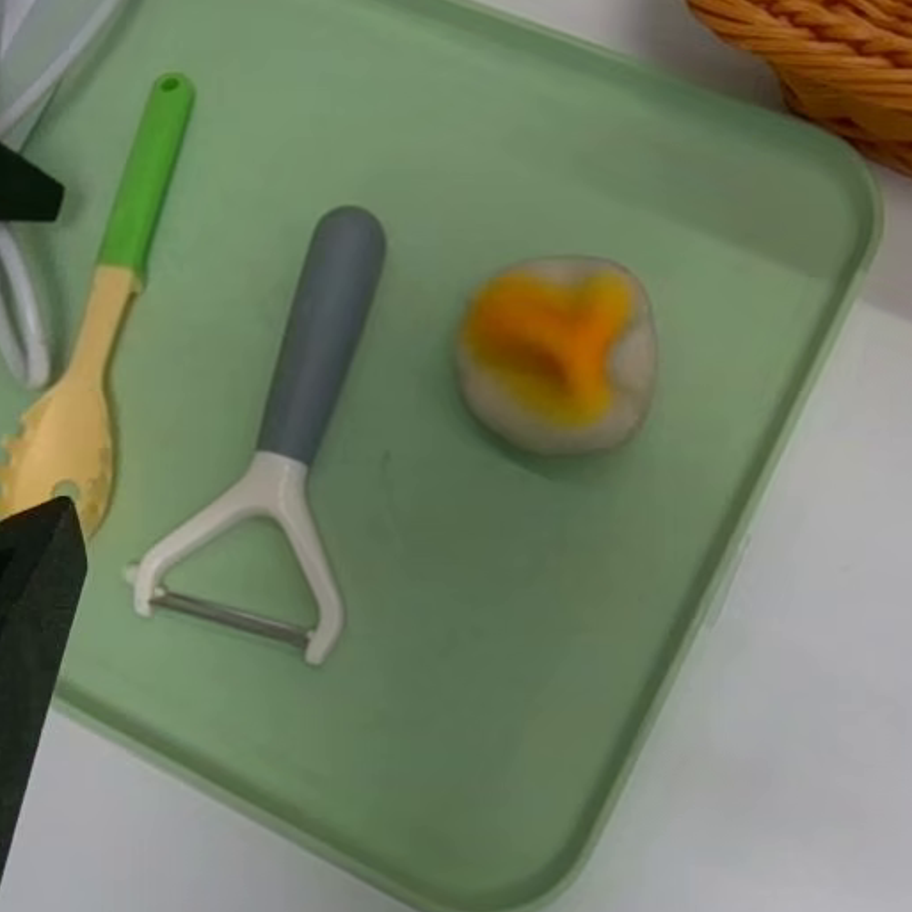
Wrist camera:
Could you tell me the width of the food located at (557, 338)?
57 mm
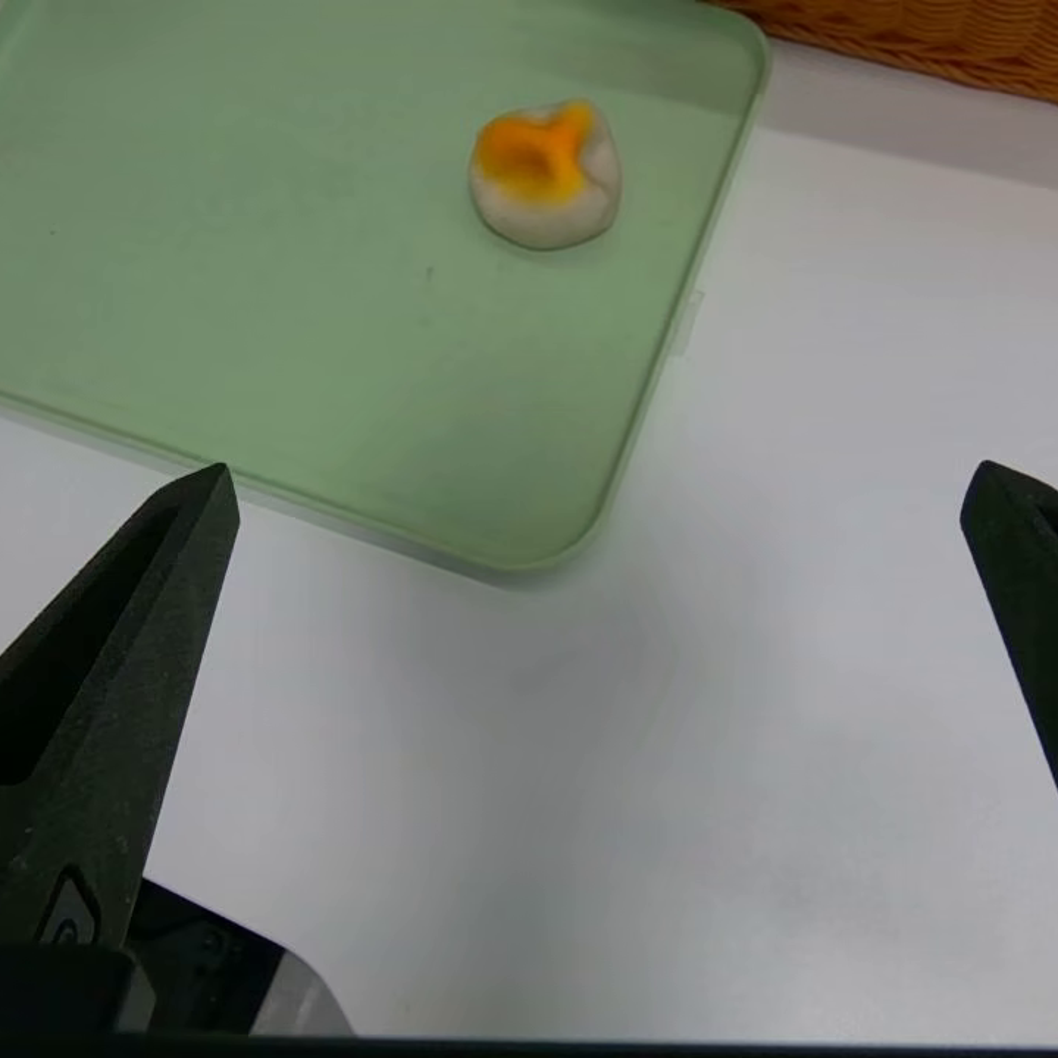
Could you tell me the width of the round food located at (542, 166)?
59 mm
